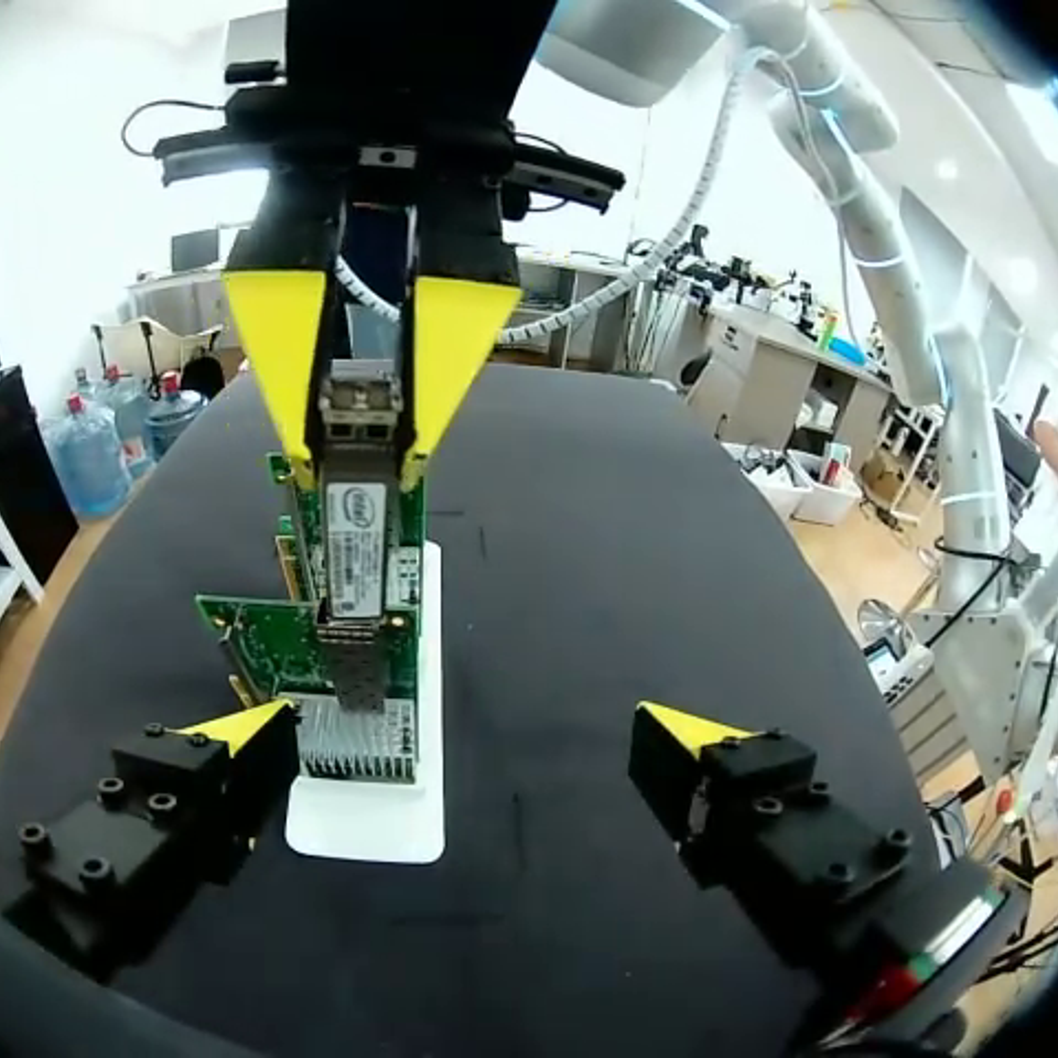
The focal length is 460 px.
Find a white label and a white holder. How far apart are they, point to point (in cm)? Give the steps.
White label: at (355, 505), depth: about 8.8 cm
White holder: at (340, 816), depth: about 20.0 cm
Offset across the image: about 15.3 cm
Depth offset = 20.0 - 8.8 = 11.2 cm
Distance = sqrt(offset across the image^2 + depth offset^2) = sqrt(15.3^2 + 11.2^2) = 19.0 cm
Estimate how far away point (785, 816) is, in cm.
4.9
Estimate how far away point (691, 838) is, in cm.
6.4
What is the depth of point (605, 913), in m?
0.17
